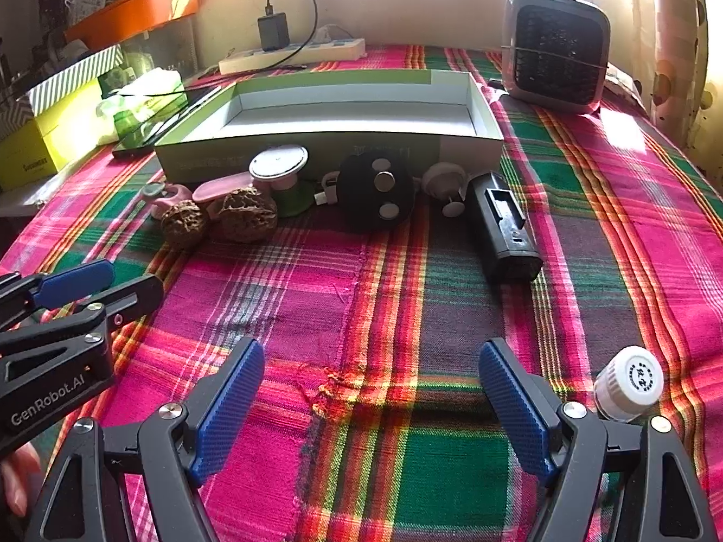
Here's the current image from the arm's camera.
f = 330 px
Input: From this photo, how wide is the black studded disc?
Output: Probably around 1.6 inches.
Input: what's the real distance the black battery pack at pixel (504, 228) to the white bottle at pixel (630, 383)
Output: Best guess: 3.5 inches.
Input: What is the distance between the camera and the open shallow box?
Output: It's roughly 7.7 inches from the lens.
Input: Measure the straight-line distance from the small fan heater at pixel (556, 54) to the open shallow box at pixel (328, 157).
Output: Around 10.2 inches, point to point.
Input: How far off is the white bottle from whoever took this picture?
Output: Estimated at 3.5 inches.
